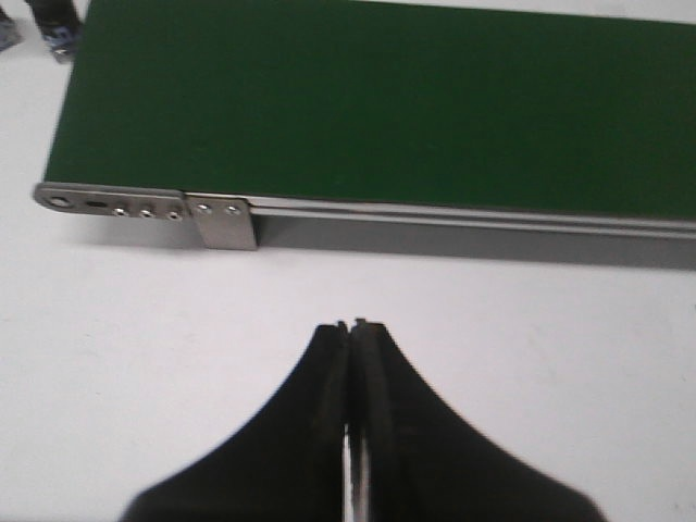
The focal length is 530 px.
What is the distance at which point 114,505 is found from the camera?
0.292 m

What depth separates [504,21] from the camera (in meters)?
0.360

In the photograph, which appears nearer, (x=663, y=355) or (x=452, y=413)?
(x=452, y=413)

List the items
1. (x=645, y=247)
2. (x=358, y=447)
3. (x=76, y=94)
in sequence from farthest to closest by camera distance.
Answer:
(x=645, y=247) → (x=76, y=94) → (x=358, y=447)

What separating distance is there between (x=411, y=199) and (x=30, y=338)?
242mm

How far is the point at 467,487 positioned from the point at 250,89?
0.297 metres

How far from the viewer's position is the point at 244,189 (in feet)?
0.971

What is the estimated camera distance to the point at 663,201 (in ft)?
1.019

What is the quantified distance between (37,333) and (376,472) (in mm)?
318

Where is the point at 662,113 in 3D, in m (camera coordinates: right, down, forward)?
(0.197, -0.077, 0.338)

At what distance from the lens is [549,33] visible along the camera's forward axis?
0.358 meters

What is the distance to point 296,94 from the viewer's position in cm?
32.5

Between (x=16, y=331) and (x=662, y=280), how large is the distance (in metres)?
0.420

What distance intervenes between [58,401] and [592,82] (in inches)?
14.92

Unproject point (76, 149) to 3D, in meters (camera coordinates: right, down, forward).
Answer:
(-0.151, -0.048, 0.298)

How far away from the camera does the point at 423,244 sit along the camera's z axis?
36.9 cm

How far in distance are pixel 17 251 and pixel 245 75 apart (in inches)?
7.27

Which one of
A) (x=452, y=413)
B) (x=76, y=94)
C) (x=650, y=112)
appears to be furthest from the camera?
(x=650, y=112)

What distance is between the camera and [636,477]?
1.037 feet

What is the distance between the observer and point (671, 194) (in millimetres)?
313

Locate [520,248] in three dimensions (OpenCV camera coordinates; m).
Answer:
(0.119, 0.008, 0.372)

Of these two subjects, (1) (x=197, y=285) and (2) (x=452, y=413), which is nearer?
(2) (x=452, y=413)

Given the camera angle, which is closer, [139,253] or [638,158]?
[638,158]
